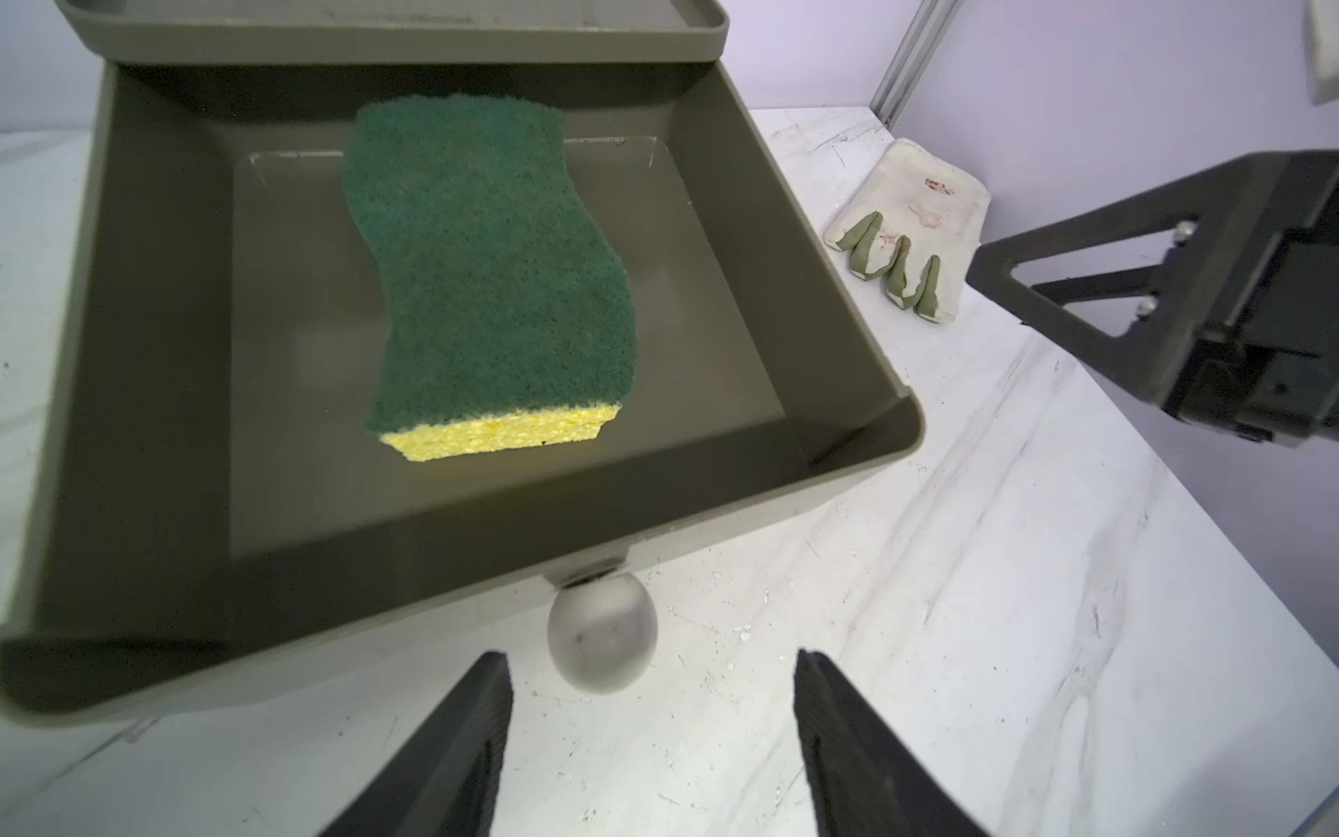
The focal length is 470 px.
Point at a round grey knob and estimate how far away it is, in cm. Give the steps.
Location: (602, 617)
Edges: (549, 649), (657, 622)
Size in pixels = sqrt((657 - 549)**2 + (649 - 622)**2) = 111 px
Actual size ~ 2.7 cm
Distance = focal length * actual size / size in pixels = 470 * 2.7 / 111 = 11.4 cm
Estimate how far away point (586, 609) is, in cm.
11.5
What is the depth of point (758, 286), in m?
0.193
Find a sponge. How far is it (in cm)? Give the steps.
Location: (509, 364)
Edges: (380, 282), (618, 260)
Size in pixels = sqrt((618 - 380)**2 + (282 - 260)**2) = 239 px
Actual size ~ 6.8 cm
Distance = focal length * actual size / size in pixels = 470 * 6.8 / 239 = 13.4 cm
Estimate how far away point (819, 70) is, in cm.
59.9
